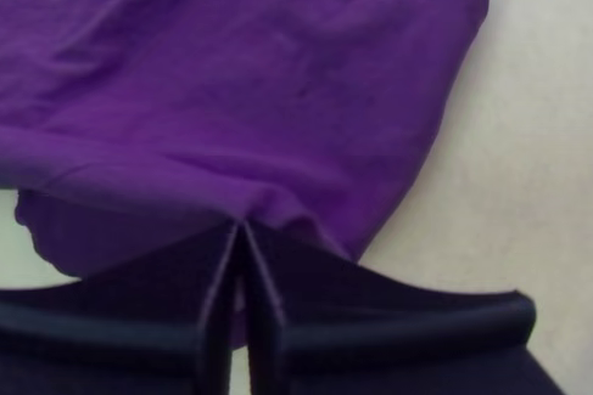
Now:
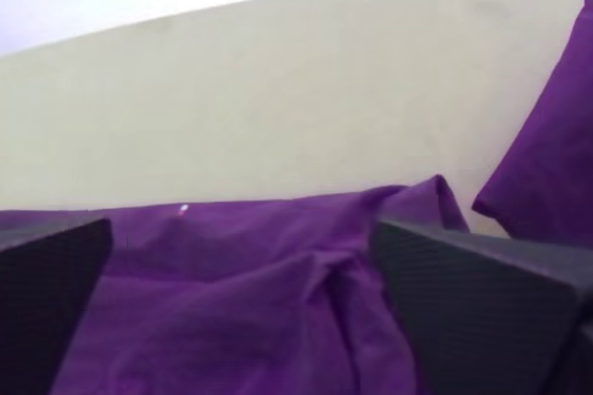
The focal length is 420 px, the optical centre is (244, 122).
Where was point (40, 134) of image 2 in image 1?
out of view
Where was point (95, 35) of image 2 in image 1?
out of view
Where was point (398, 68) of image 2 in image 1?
out of view
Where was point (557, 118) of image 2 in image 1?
out of view
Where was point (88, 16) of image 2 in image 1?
out of view
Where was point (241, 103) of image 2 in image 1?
out of view
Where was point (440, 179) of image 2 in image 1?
out of view
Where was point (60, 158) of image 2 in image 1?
out of view
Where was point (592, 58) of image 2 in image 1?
out of view
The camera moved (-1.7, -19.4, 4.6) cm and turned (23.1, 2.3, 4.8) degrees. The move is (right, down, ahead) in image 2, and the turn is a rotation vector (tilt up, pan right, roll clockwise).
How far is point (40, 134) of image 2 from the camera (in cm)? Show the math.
In image 1: out of view, so can't triangulate
Depth: about 36.0 cm
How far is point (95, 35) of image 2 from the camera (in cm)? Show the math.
In image 1: out of view, so can't triangulate
Depth: about 41.0 cm
